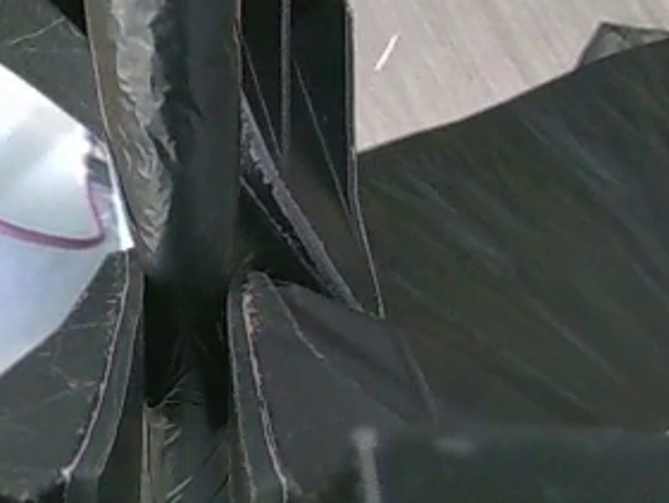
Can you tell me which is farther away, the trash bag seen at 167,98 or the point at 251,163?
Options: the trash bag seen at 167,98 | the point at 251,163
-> the point at 251,163
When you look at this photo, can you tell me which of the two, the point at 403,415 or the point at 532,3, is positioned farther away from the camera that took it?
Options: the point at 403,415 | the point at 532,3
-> the point at 532,3
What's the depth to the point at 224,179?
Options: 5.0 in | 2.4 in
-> 5.0 in
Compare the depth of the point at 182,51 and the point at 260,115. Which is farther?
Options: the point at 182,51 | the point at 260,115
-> the point at 260,115
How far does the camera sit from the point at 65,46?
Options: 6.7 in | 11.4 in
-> 6.7 in
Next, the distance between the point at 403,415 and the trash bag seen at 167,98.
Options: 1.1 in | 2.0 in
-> 2.0 in
